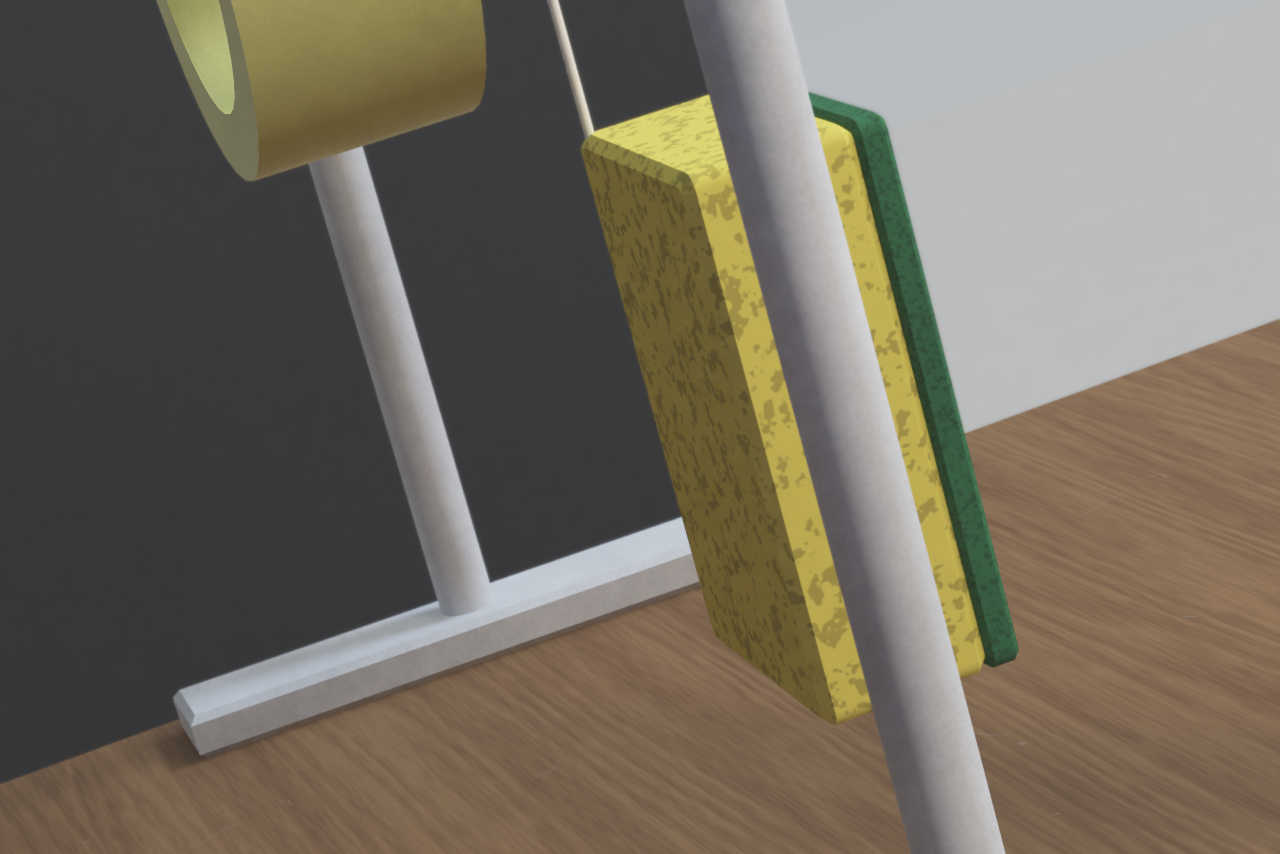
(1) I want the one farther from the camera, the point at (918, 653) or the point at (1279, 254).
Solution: The point at (1279, 254).
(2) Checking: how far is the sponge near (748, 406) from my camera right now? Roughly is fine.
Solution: 25 inches.
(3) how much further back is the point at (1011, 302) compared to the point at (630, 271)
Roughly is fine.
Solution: 133 inches.
